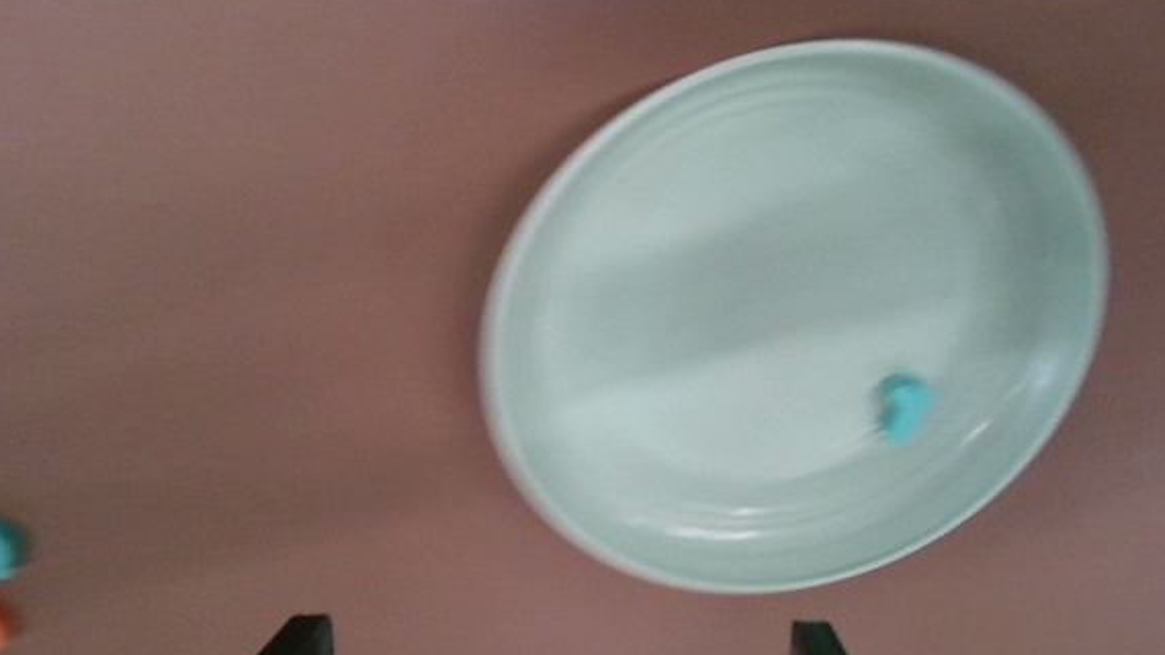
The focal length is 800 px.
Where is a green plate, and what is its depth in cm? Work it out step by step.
Location: (576, 267)
Edge pixels: (504, 462), (1084, 172)
Size in pixels = sqrt((1084 - 504)**2 + (462 - 172)**2) = 648 px
Real size ~ 19.7 cm
Depth = focal length * real size / size in pixels = 800 * 19.7 / 648 = 24.3 cm
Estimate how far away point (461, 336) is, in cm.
26.7
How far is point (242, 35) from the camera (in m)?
0.216
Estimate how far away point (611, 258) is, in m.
0.252
